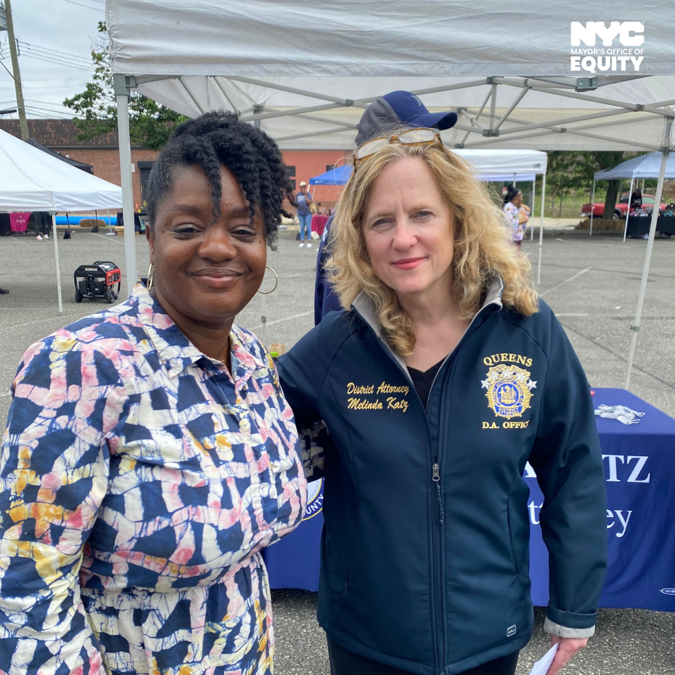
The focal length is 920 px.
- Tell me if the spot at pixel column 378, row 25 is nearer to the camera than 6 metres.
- yep
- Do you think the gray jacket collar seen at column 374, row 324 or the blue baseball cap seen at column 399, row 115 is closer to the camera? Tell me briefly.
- That would be the gray jacket collar.
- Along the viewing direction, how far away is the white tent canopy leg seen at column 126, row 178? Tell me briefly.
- Somewhere near 2.90 metres.
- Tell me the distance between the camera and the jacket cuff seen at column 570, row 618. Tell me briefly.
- 1.95 metres from the camera.
